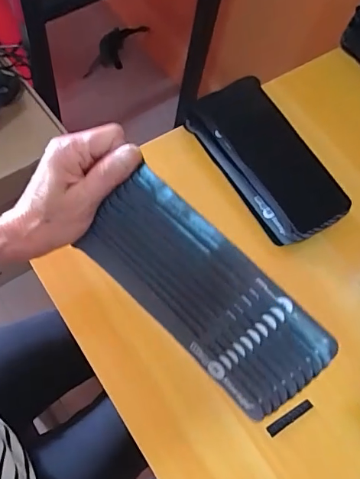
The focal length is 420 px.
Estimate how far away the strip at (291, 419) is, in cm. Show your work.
Opposite edges: (268, 433), (310, 402)
Physical size ≈ 5.2 cm
Apparent size = sqrt((310 - 268)^2 + (433 - 402)^2) = 52 px
Depth = focal length * physical size / apparent size = 420 * 5.2 / 52 = 42.0 cm
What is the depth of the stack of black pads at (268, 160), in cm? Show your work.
Opposite edges: (214, 91), (319, 231)
Physical size ≈ 20.6 cm
Apparent size = sqrt((319 - 214)^2 + (231 - 91)^2) = 175 px
Depth = focal length * physical size / apparent size = 420 * 20.6 / 175 = 49.4 cm
